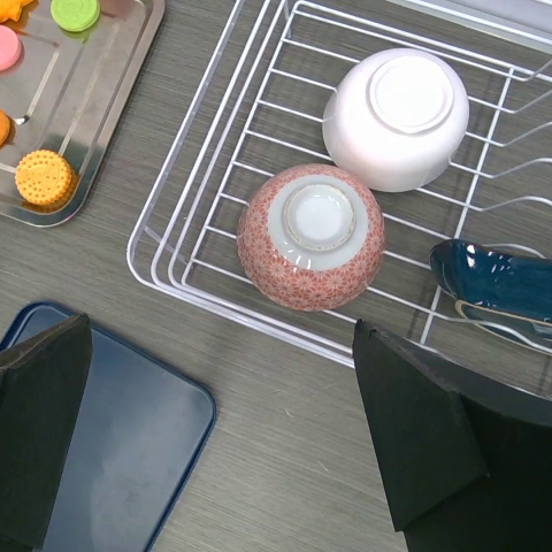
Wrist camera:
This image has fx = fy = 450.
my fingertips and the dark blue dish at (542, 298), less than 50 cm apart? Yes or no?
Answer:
yes
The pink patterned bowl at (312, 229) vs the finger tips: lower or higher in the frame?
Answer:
higher
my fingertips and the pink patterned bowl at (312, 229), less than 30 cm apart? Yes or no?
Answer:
yes
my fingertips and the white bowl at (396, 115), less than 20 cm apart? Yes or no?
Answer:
no
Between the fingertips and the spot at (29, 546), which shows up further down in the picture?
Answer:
the spot at (29, 546)
